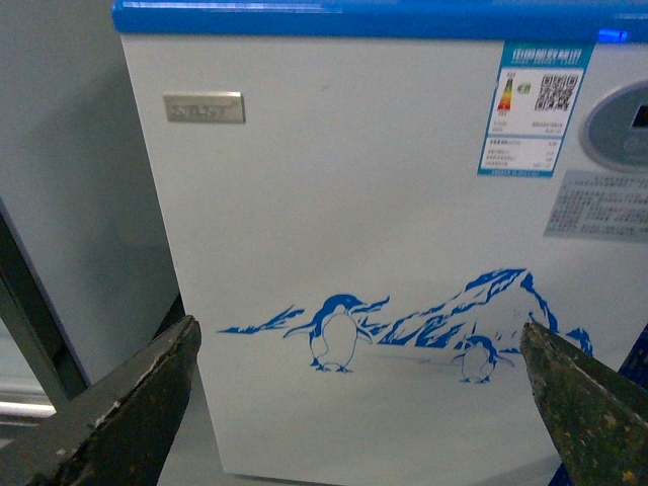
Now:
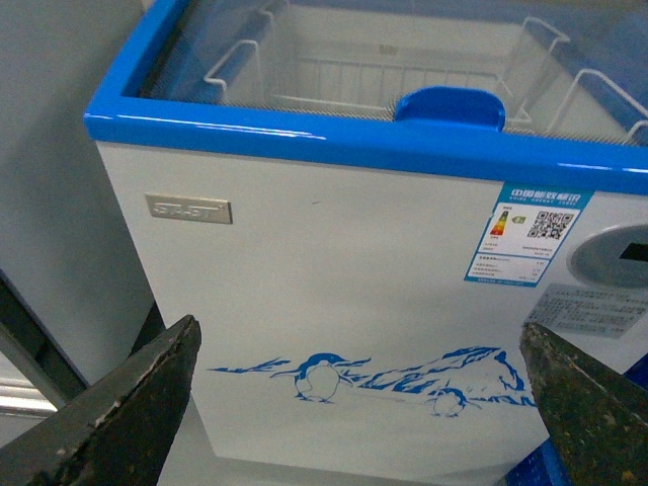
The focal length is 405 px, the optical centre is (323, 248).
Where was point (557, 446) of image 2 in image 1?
on the gripper
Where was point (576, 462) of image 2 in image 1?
on the gripper
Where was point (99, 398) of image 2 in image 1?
on the gripper
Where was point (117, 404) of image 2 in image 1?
on the gripper
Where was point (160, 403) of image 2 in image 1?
on the gripper
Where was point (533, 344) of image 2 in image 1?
on the gripper
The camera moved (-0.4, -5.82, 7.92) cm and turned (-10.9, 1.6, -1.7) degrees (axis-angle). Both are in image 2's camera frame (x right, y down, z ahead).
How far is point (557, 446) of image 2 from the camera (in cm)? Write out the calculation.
Same point in image 1: it moves with the camera, so can't triangulate
Depth ≈ 8.6 cm
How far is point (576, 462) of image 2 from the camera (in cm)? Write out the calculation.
Same point in image 1: it moves with the camera, so can't triangulate
Depth ≈ 8.1 cm
